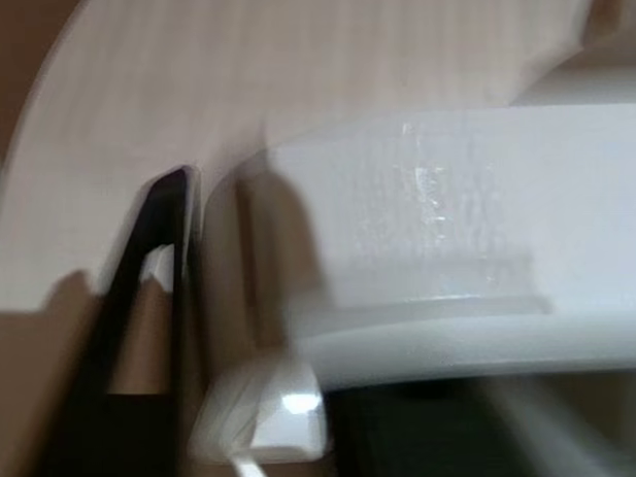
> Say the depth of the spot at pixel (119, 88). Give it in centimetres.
about 28.7 cm
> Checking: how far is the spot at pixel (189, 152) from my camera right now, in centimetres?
about 28.3 cm
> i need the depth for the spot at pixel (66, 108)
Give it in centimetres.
about 27.7 cm
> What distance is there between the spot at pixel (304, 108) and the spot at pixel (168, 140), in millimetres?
about 65 mm
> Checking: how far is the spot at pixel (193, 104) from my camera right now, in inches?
about 11.5 in
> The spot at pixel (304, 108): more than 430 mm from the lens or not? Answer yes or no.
no
